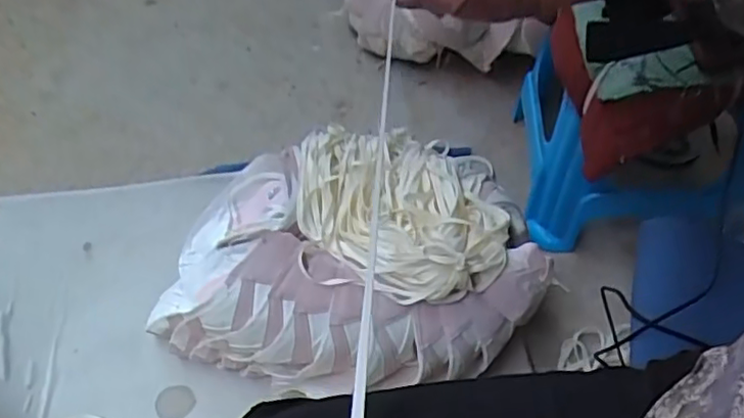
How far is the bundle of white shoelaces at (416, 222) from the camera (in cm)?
77.3
